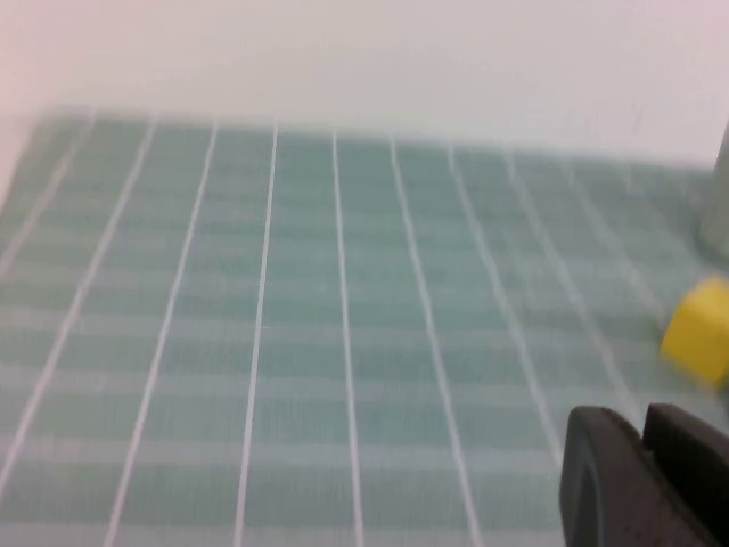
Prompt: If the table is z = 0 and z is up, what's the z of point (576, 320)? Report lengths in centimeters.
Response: 0.0 cm

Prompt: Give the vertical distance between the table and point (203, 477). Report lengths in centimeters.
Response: 0.0 cm

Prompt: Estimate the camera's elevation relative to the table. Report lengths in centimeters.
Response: 24.7 cm

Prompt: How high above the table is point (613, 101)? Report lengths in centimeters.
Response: 5.2 cm

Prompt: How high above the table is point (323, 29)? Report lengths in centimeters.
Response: 8.7 cm

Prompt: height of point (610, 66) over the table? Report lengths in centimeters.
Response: 8.0 cm

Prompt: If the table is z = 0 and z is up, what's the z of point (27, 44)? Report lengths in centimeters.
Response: 5.2 cm

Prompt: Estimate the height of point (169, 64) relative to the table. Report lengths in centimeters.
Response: 4.7 cm

